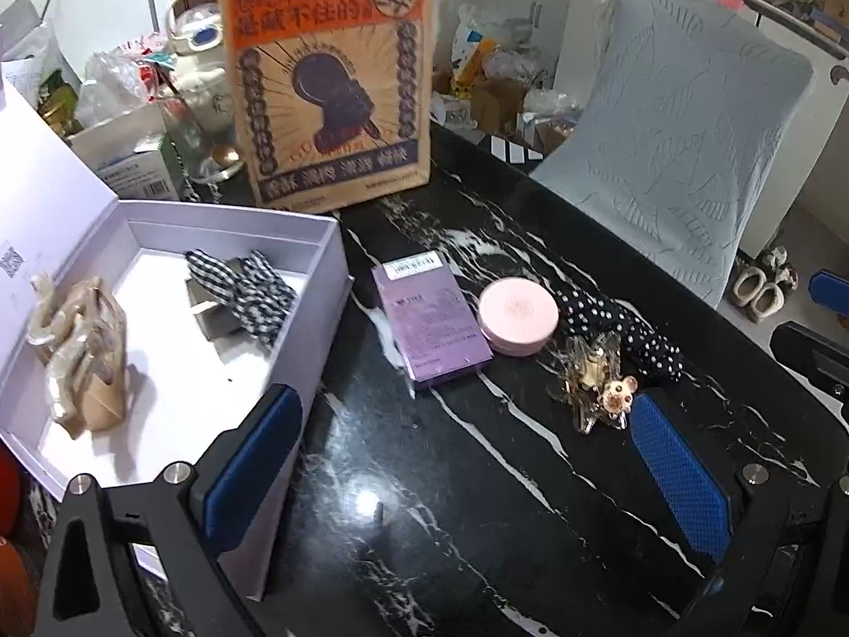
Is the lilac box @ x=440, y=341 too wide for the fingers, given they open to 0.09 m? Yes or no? no
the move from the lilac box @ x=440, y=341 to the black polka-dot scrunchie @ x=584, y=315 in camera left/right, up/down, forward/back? right: 0.09 m / up: 0.01 m / forward: 0.02 m
